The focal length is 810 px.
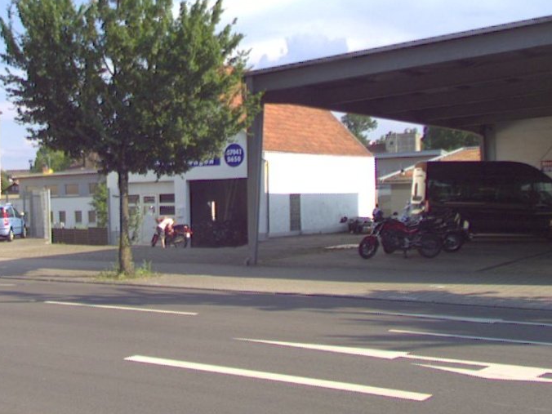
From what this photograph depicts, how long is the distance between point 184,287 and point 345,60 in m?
7.02

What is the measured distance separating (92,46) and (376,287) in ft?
26.7

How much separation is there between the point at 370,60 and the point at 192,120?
4.25 meters

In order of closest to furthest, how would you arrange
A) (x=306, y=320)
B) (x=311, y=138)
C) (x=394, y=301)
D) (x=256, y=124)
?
(x=306, y=320)
(x=394, y=301)
(x=256, y=124)
(x=311, y=138)

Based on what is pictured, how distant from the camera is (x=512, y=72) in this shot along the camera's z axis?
22187 millimetres

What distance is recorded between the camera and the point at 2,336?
9.81 m

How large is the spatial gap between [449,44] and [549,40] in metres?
1.92

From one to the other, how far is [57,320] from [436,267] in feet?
37.0

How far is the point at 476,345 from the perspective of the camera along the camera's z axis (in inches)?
383

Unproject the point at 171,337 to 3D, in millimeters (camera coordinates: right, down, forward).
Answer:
(-1289, 1562, 9980)

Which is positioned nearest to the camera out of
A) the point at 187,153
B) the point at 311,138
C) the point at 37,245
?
the point at 187,153

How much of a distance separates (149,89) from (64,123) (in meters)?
2.60

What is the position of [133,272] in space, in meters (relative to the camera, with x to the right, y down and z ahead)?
(-3.39, 1.52, 19.22)

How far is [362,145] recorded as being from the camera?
42.6 metres

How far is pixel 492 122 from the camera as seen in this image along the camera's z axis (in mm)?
34293

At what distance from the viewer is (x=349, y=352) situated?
9001mm

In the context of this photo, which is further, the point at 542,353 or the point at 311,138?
the point at 311,138

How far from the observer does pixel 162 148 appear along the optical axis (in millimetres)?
18682

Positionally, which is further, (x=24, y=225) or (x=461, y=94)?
(x=24, y=225)

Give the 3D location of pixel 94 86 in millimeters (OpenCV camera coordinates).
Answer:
(-4395, -2866, 19435)

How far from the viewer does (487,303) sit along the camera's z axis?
46.3ft

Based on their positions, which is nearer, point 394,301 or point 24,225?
point 394,301

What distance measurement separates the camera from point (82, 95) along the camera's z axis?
18.4 meters
